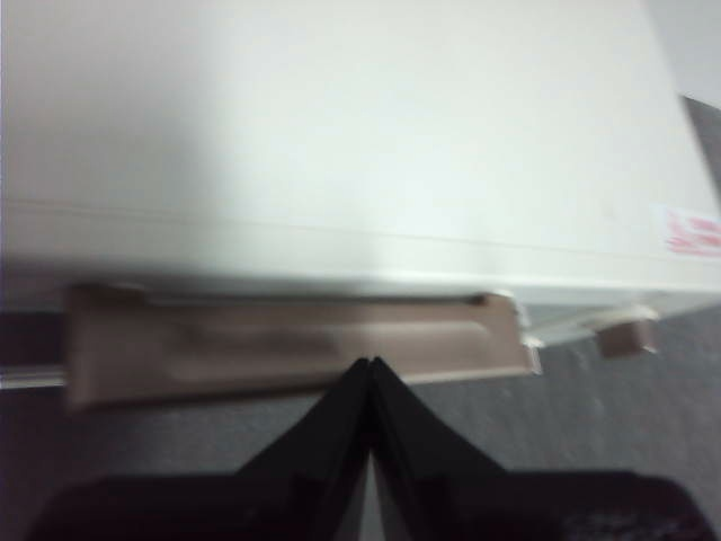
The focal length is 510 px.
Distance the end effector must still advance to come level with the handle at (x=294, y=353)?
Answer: 1.4 centimetres
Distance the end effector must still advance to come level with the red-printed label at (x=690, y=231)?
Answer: 12.4 centimetres
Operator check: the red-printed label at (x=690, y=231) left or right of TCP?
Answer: Right
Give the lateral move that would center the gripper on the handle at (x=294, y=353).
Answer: 2.1 centimetres left
